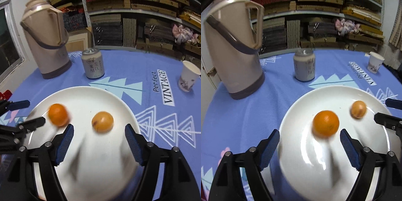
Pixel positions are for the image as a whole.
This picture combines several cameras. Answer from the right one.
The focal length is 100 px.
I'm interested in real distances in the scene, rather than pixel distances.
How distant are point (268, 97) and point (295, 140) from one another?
15.7cm

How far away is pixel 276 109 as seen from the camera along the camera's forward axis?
231 millimetres

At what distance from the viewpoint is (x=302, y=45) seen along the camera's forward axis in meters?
1.095

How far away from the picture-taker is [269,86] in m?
0.296

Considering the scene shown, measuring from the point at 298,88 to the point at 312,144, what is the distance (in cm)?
16.6

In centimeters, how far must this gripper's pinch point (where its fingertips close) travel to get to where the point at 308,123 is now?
5.9

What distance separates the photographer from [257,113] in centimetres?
22.7

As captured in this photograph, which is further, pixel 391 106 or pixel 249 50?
pixel 249 50

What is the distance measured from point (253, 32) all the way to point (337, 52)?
42.7cm

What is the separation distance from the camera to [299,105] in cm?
19.2

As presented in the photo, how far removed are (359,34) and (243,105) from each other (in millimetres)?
1441

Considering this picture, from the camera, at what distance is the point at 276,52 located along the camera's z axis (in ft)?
3.603

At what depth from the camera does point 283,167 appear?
112 millimetres

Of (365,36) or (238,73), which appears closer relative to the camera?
(238,73)

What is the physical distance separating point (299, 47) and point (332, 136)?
123.6 cm

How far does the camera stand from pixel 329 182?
11.0 cm

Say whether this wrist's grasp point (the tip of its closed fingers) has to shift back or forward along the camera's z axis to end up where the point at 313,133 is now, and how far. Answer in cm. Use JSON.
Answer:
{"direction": "forward", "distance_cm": 4.8}

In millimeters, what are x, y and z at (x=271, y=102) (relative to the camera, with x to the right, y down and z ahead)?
(-81, 5, 247)

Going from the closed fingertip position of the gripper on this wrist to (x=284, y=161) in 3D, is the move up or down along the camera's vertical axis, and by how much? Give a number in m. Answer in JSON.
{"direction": "down", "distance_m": 0.051}

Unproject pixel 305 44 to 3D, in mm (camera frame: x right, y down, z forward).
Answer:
(34, -729, 1084)

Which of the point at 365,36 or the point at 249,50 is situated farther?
the point at 365,36

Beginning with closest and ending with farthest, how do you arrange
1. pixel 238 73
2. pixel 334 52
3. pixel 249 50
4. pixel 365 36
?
pixel 249 50
pixel 238 73
pixel 334 52
pixel 365 36

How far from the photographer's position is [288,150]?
0.462 feet

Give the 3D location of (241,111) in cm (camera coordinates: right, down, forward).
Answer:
(-17.6, 2.9, 23.7)

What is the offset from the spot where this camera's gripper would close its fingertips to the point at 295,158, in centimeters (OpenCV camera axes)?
(-2.4, 5.5, 1.1)

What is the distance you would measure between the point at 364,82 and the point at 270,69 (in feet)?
1.202

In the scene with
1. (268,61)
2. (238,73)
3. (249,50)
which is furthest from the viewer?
(268,61)
